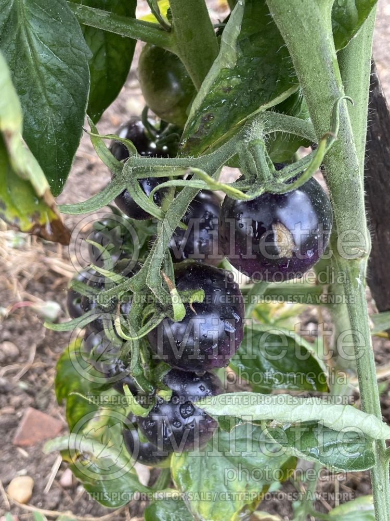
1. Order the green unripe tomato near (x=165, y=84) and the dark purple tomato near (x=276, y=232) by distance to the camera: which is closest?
The dark purple tomato.
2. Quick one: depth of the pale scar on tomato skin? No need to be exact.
9 inches.
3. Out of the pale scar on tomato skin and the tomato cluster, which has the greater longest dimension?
The tomato cluster.
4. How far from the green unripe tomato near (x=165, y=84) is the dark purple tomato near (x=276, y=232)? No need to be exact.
5 inches.
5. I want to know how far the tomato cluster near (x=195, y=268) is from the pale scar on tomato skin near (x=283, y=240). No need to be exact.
2 inches.
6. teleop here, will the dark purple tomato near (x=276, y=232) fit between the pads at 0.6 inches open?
No.
